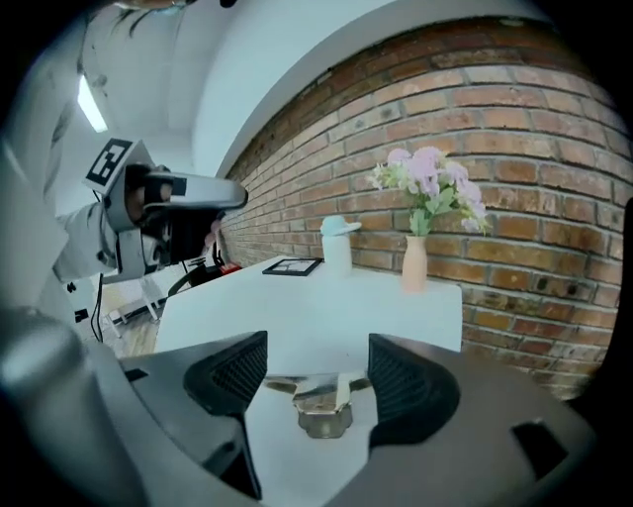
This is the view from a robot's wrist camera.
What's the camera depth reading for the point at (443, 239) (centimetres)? 29.0 cm.
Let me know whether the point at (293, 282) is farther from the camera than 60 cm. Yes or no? No.
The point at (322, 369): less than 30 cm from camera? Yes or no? Yes.
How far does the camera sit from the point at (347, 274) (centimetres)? 43.6 cm.
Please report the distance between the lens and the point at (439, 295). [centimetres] 27.0 cm.
